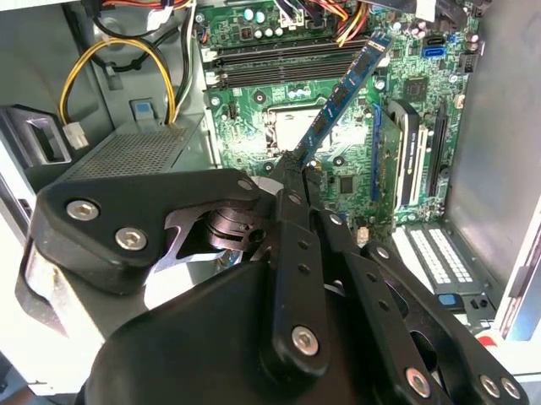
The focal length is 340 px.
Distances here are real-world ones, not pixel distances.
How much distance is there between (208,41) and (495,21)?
0.24 metres

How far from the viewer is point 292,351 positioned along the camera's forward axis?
62 millimetres

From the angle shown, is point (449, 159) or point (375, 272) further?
point (449, 159)

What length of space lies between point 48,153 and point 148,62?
0.15m

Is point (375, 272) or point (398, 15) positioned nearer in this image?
point (375, 272)

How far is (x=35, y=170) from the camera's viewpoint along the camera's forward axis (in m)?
0.22

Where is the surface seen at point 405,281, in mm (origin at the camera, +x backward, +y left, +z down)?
(-105, -43, 25)

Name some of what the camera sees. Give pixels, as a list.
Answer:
- ram (342,94)

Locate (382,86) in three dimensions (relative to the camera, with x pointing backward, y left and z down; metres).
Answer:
(-0.310, -0.105, -0.106)

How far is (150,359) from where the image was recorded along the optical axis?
0.06m

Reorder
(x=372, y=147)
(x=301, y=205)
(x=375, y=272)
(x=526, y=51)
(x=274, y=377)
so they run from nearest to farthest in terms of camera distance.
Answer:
(x=274, y=377) → (x=375, y=272) → (x=301, y=205) → (x=526, y=51) → (x=372, y=147)

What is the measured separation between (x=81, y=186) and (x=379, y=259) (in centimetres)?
8.9

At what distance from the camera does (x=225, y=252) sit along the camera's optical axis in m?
0.12

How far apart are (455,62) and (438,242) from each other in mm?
184

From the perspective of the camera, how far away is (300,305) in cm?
7.3

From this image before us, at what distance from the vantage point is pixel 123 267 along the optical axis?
68mm

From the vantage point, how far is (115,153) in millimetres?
274

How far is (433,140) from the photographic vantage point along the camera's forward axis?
33.5 centimetres
